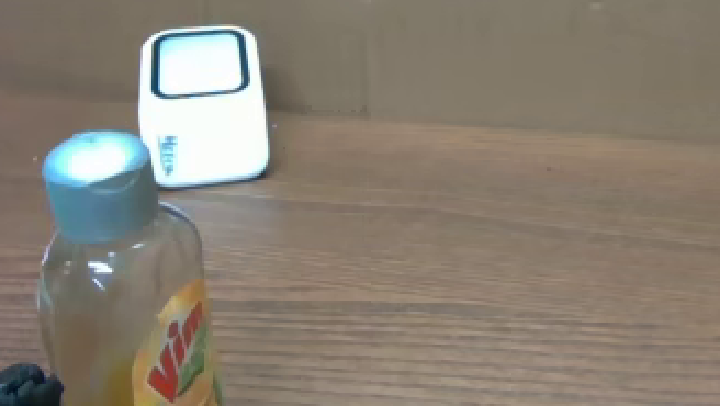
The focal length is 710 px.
How far into the scene is the point at <266, 352>, counting from the camera? Roughly is fine. -> 0.39 metres
Is distance camera to the yellow bottle at <135, 345> smaller than 0.5 metres? Answer yes or no. -> Yes
Is it the scanner at <205, 104> or the point at <699, 235> that's closer to the camera? -> The point at <699, 235>
